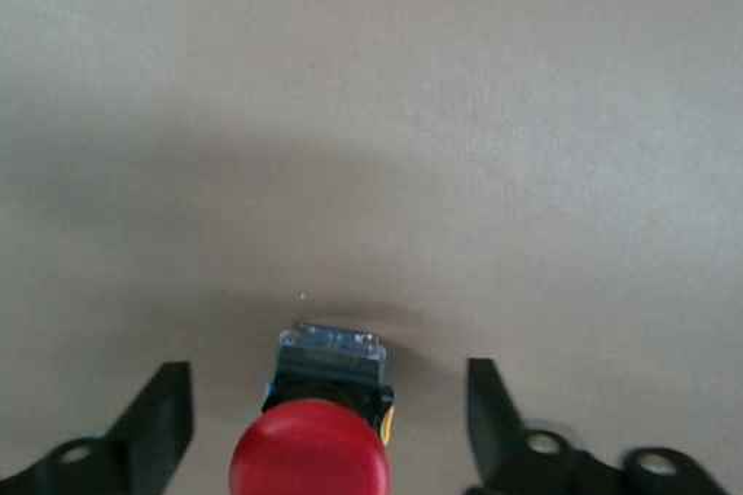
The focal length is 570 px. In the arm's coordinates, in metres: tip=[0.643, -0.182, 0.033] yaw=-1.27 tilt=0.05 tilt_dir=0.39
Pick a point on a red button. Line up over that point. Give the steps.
Red button: pixel (309, 473)
Going straight down, the gripper lands at: (330, 381)
Error right in the image ≈ -0.004 m
Error up in the image ≈ -0.009 m
Image right, in the arm's axes = (cos(yaw), sin(yaw)) = (cos(-1.27), sin(-1.27)) = (0.296, -0.955)
Image up, in the arm's axes = (-sin(yaw), cos(yaw)) = (0.955, 0.296)
Move = error right × image right + error up × image up = -0.004 × (0.296, -0.955) + (-0.009) × (0.955, 0.296) = (-0.010, 0.001) m
New position = tip + move = (0.643, -0.182) + (-0.010, 0.001) = (0.633, -0.181) m
Length of the move = √((-0.010)² + 0.001²) = 0.010 m
Lined up already (within 0.02 m)? 0.010 < 0.02, so yes
